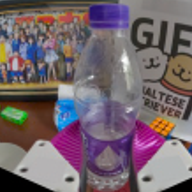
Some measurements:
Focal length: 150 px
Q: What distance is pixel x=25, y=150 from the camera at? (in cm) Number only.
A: 32.9
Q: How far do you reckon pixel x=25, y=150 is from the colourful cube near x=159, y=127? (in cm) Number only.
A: 31.7
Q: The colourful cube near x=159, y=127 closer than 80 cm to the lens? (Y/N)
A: Y.
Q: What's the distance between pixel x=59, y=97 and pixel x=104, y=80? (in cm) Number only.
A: 29.0
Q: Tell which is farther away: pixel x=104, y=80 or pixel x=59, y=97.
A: pixel x=59, y=97
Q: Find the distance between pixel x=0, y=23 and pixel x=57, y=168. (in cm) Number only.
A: 51.5
